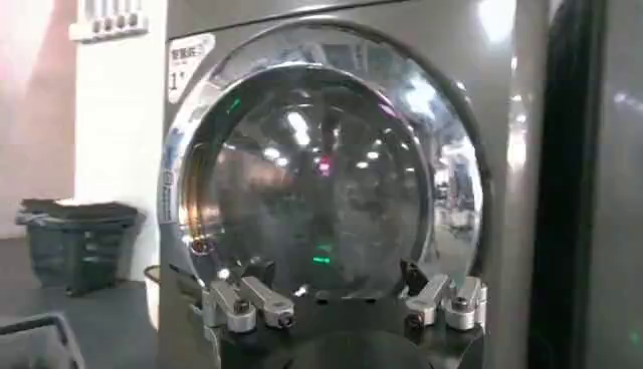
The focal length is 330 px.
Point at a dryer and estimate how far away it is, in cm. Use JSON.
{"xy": [349, 165], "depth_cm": 56.2}
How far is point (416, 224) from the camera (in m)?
0.513
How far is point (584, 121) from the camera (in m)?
0.427
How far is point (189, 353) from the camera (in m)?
0.645
